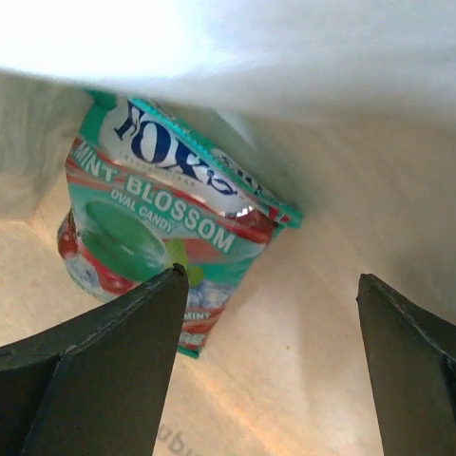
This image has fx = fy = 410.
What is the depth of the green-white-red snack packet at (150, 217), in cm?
21.0
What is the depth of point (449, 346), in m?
0.081
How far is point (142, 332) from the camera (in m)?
0.106
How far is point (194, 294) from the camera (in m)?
0.215
